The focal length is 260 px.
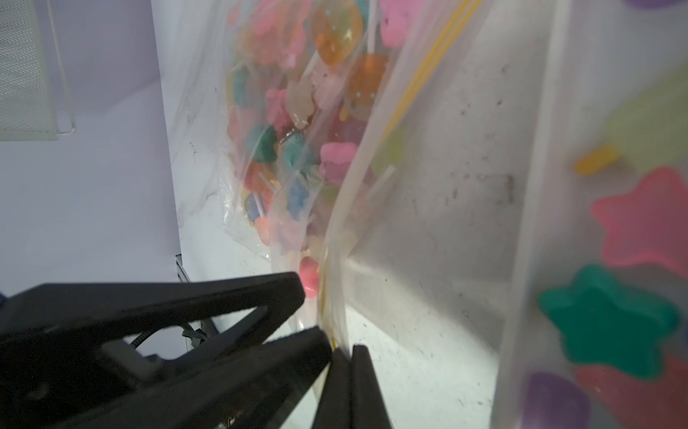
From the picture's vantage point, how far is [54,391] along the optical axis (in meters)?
0.08

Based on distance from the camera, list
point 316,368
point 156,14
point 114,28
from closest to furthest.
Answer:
point 316,368, point 156,14, point 114,28

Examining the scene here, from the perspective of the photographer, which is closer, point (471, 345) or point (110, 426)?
point (110, 426)

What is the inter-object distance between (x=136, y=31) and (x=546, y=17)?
0.60m

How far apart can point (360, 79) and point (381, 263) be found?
0.08 m

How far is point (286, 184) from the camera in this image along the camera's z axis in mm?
154

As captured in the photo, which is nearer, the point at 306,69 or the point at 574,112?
the point at 574,112

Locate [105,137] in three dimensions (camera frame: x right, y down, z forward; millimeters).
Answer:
(-411, -123, 454)

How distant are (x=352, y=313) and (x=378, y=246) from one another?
4.6 centimetres

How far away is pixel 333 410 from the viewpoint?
0.07 meters

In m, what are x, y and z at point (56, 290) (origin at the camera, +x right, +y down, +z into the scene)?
(-0.086, 0.021, 0.079)

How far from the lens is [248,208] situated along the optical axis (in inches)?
8.55

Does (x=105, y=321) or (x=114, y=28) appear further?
(x=114, y=28)

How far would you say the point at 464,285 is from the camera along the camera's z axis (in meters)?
0.10

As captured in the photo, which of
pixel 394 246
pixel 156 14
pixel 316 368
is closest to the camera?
pixel 316 368

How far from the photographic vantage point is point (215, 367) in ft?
0.23

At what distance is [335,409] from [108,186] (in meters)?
0.59

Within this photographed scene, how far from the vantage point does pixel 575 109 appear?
64mm

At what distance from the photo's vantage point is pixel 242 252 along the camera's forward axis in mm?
268

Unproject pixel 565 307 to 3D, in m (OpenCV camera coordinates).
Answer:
(0.054, 0.021, 0.063)

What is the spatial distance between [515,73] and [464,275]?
64 mm

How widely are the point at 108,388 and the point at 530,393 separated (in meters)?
0.13

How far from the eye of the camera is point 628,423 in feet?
0.21
